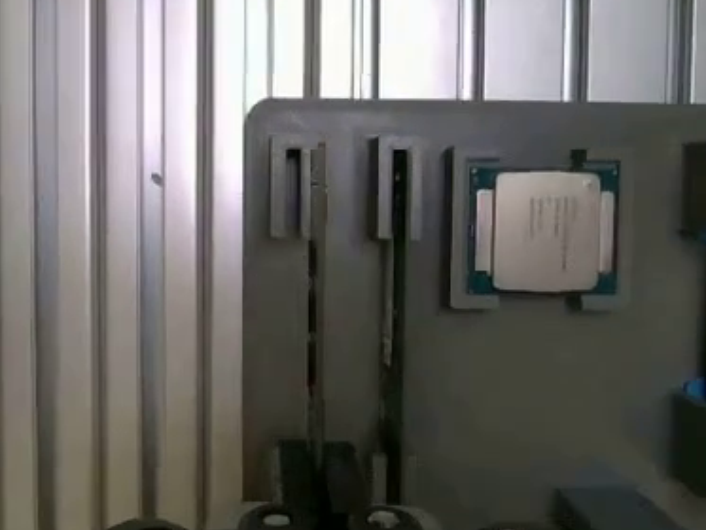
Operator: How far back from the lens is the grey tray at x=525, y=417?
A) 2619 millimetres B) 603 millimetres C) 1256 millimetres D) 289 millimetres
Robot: D) 289 millimetres
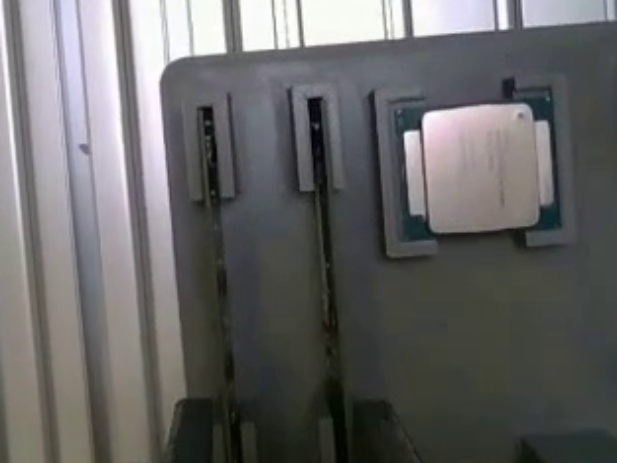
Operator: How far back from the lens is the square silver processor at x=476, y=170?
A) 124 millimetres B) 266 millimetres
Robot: B) 266 millimetres
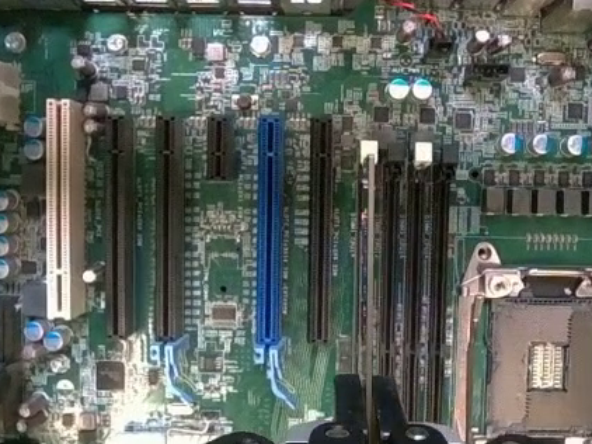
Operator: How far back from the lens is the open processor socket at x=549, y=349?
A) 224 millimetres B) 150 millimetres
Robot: A) 224 millimetres
